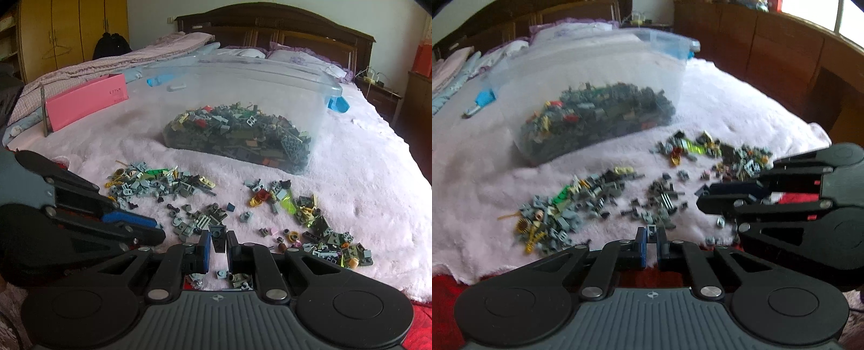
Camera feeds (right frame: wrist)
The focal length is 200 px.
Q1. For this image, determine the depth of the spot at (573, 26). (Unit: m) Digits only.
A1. 1.188

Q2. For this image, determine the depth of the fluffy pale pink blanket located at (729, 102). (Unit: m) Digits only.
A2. 0.384

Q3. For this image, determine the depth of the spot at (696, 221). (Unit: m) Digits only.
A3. 0.197

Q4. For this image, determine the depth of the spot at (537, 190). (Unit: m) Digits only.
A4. 0.211

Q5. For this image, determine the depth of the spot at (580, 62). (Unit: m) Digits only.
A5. 0.173

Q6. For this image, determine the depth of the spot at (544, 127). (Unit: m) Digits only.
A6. 0.214

